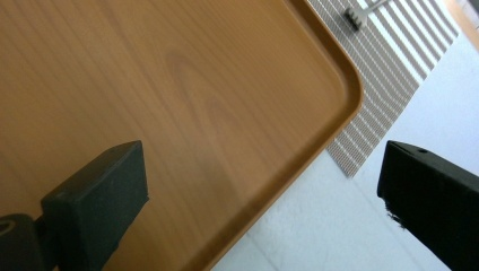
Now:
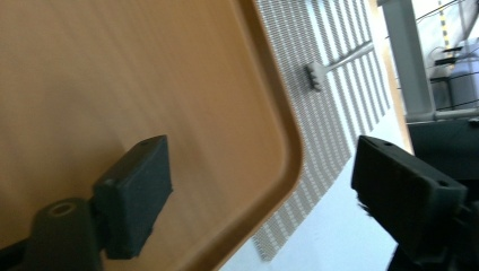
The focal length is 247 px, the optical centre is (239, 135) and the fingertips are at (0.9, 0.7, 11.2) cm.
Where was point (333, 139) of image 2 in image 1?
[392, 71]
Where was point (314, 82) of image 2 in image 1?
[357, 25]
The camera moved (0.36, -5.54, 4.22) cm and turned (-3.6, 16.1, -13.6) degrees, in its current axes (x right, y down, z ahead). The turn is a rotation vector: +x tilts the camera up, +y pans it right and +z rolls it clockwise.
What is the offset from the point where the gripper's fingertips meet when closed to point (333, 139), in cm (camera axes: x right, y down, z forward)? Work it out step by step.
Same point in image 1: (392, 71)
Lens distortion: small
Without the rotation = (392, 71) rotated by (3.6, -16.1, 13.6) degrees = (321, 89)
Disparity in y = 89 - 139 = -50 px
Pixels from centre = 89 - 135 = -46 px
Depth = (focal length * move down - pixels from centre * move ahead) / disparity = (247 * (-5.54) - (-46) * 4.22) / (-50) = (-1368.38 - (-194.12)) / (-50) = -1174.26 / (-50) = 23.5 cm
Right of the camera = (x - centre x) * depth / focal length = (333 - 239) * 23.5 / 247 = 8.9 cm
Down from the camera = (y - centre y) * depth / focal length = (139 - 135) * 23.5 / 247 = 0.4 cm
Offset = (right, down, depth) - fingertips = (8.9, 0.4, 23.5) - (0.9, 0.7, 11.2) = (8.0, -0.3, 12.3) cm
Between the fingers? no
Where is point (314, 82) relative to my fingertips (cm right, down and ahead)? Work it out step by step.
Same point in image 1: (357, 25)
Lens distortion: small
Without the rotation = (357, 25) rotated by (3.6, -16.1, 13.6) degrees = (304, 39)
Disparity in y = 39 - 82 = -43 px
Pixels from centre = 39 - 135 = -96 px
Depth = (focal length * move down - pixels from centre * move ahead) / disparity = (247 * (-5.54) - (-96) * 4.22) / (-43) = (-1368.38 - (-405.12)) / (-43) = -963.26 / (-43) = 22.4 cm
Right of the camera = (x - centre x) * depth / focal length = (314 - 239) * 22.4 / 247 = 6.8 cm
Down from the camera = (y - centre y) * depth / focal length = (82 - 135) * 22.4 / 247 = -4.8 cm
Offset = (right, down, depth) - fingertips = (6.8, -4.8, 22.4) - (0.9, 0.7, 11.2) = (5.9, -5.5, 11.2) cm
Between the fingers? no
